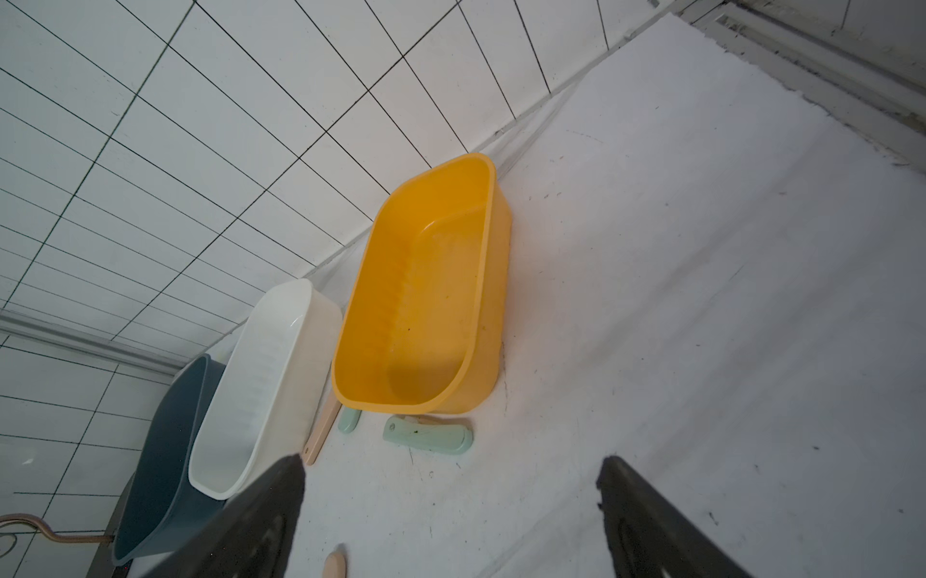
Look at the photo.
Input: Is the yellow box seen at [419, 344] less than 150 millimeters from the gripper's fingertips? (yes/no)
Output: no
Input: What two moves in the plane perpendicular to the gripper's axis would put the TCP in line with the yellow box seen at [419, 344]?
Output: 36 millimeters left, then 115 millimeters down
